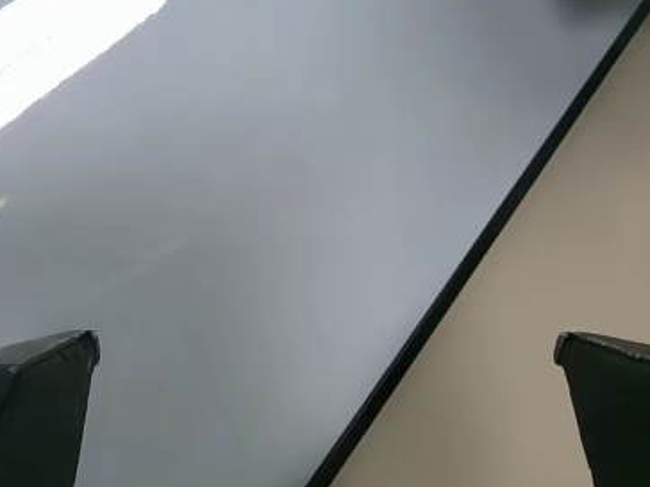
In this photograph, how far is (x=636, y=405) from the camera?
84mm

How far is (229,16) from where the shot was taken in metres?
0.158

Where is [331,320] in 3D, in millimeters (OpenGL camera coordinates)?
(1, -18, -161)

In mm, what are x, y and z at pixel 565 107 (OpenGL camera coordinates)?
(72, 41, -222)

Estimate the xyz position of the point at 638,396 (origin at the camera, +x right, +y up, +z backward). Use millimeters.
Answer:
(37, -18, -84)

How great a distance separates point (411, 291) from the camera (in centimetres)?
17.7

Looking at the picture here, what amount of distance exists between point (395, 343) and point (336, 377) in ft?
0.064

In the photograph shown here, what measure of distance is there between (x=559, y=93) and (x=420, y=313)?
0.297 ft

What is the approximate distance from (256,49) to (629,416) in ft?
0.369

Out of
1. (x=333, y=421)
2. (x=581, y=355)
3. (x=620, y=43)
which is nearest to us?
(x=581, y=355)

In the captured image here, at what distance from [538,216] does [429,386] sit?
0.213 feet

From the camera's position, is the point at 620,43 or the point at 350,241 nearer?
the point at 350,241

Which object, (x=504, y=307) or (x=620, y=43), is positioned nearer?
(x=504, y=307)

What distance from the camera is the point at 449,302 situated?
179 millimetres

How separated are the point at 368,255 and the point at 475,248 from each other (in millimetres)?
35

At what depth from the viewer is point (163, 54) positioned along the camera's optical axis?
0.484ft

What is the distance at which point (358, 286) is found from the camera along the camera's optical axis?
16.7cm

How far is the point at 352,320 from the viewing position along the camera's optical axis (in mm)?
165

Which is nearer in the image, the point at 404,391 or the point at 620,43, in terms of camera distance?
the point at 404,391

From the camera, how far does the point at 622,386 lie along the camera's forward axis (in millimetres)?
88

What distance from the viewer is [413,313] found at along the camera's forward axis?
176mm

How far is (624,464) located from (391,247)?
0.312 ft

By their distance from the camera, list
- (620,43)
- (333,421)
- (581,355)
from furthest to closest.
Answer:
1. (620,43)
2. (333,421)
3. (581,355)
